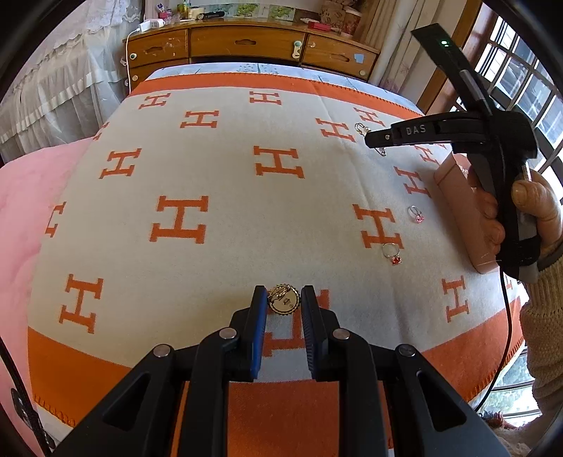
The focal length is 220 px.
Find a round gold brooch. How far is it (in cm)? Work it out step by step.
Pixel: (283, 299)
Opposite edges: (283, 283), (283, 315)
Size in the image = 315 - 283 = 32 px
Real size ≈ 1.9 cm
Distance from the camera = focal length * real size / size in the image = 220 * 1.9 / 32 = 13.1 cm
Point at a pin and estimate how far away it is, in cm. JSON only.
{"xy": [359, 127], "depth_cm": 26.8}
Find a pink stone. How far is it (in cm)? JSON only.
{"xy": [416, 213], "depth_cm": 20.5}
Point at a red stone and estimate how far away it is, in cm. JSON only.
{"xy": [391, 251], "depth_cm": 17.5}
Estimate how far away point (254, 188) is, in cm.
18.4
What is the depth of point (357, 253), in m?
0.169
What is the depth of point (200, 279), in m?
0.140
